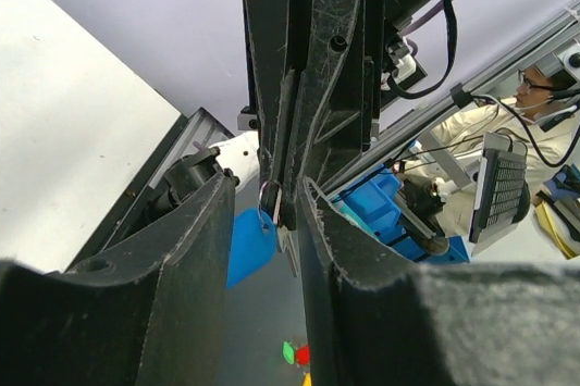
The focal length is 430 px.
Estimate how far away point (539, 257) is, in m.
2.339
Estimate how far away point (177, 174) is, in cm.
53.8
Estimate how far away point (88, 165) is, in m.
0.591
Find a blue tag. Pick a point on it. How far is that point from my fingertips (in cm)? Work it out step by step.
Where the fingertips would meet: at (263, 183), depth ≈ 14.9 cm
Blue tag: at (254, 238), depth ≈ 15.3 cm
Ahead = object depth - fingertip depth = 15.3 - 14.9 = 0.4 cm
Right of the fingertips ≈ -0.3 cm
Down from the fingertips ≈ 2.0 cm
Distance = sqrt(ahead^2 + right^2 + down^2) = sqrt(0.4^2 + (-0.3)^2 + 2.0^2) = 2.1 cm
